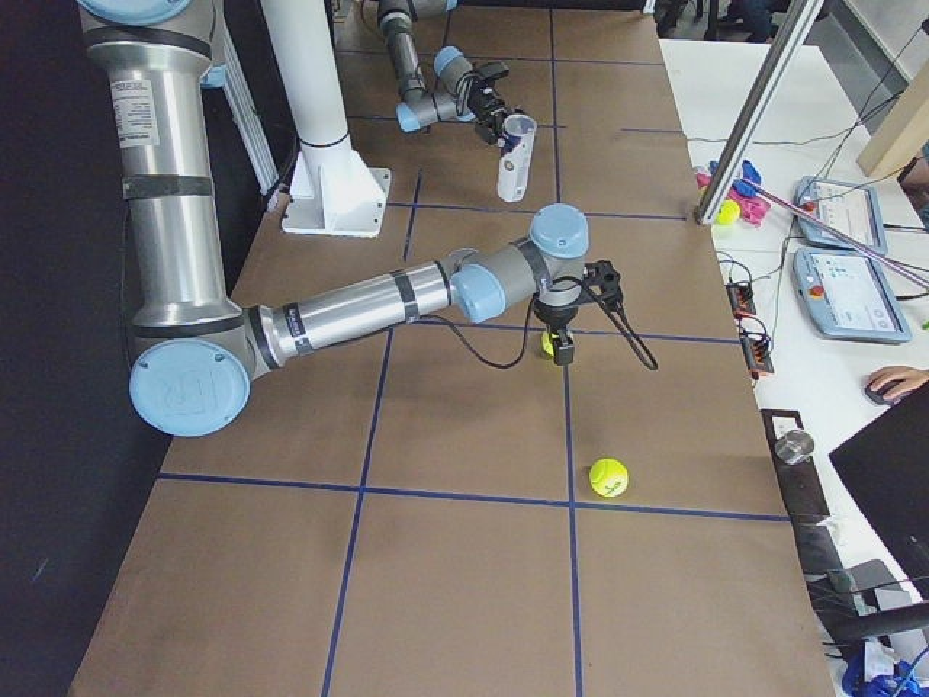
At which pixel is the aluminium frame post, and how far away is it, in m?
(730, 163), 1.282 m
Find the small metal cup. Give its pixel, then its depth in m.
(791, 446), 1.080 m
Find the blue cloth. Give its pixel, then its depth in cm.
(751, 174), 170.0 cm
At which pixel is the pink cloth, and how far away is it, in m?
(755, 209), 1.602 m
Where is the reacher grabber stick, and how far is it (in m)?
(907, 269), 1.430 m
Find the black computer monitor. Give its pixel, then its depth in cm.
(883, 471), 89.7 cm
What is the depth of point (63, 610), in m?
0.952
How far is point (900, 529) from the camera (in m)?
0.885
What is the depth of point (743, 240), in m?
1.554
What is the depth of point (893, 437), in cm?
86.0
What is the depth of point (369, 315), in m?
0.780
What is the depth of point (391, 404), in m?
1.126
